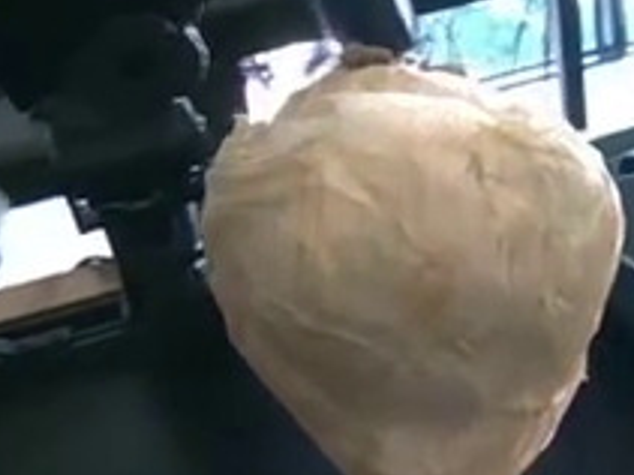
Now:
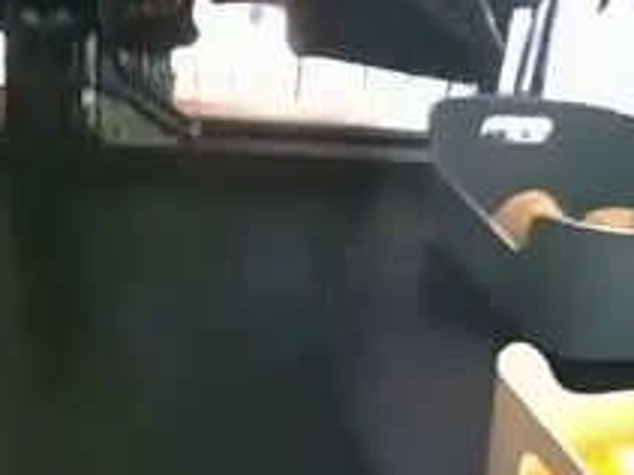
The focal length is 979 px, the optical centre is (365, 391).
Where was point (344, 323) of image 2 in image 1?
hidden
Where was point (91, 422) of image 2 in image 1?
out of view
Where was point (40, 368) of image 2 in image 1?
out of view
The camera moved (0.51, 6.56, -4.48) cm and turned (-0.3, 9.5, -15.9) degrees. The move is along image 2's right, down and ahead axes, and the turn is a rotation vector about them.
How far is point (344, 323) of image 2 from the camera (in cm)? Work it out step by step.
In image 1: hidden, so can't triangulate
Depth by eye: about 50.0 cm
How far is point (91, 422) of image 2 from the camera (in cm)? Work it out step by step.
In image 1: out of view, so can't triangulate
Depth by eye: about 40.1 cm
